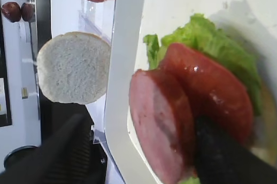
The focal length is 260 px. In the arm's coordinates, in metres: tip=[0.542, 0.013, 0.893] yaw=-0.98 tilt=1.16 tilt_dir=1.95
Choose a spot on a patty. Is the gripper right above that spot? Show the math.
Patty: at (161, 127)
Spot straight below the gripper: (160, 131)
Offset right in the image ≈ 0.001 m
Offset up in the image ≈ 0.003 m
Image right, in the arm's axes = (cos(yaw), sin(yaw)) = (cos(-0.98), sin(-0.98)) = (0.557, -0.830)
Image up, in the arm's axes = (-sin(yaw), cos(yaw)) = (0.830, 0.557)
Move = offset right × image right + offset up × image up = 0.001 × (0.557, -0.830) + 0.003 × (0.830, 0.557) = (0.003, 0.001) m
New position = tip + move = (0.542, 0.013) + (0.003, 0.001) = (0.545, 0.014) m
Distance to move = √(0.003² + 0.001²) = 0.003 m
Lined up (within 0.02 m)? 0.003 < 0.02, so yes
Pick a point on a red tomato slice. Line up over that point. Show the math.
Red tomato slice: at (213, 87)
Spot straight below the gripper: (160, 131)
Offset right in the image ≈ 0.007 m
Offset up in the image ≈ 0.021 m
Image right, in the arm's axes = (cos(yaw), sin(yaw)) = (cos(-0.98), sin(-0.98)) = (0.557, -0.830)
Image up, in the arm's axes = (-sin(yaw), cos(yaw)) = (0.830, 0.557)
Move = offset right × image right + offset up × image up = 0.007 × (0.557, -0.830) + 0.021 × (0.830, 0.557) = (0.021, 0.006) m
New position = tip + move = (0.542, 0.013) + (0.021, 0.006) = (0.563, 0.019) m
Distance to move = √(0.021² + 0.006²) = 0.022 m
Lined up already (within 0.02 m)? 0.022 ≥ 0.02, so no
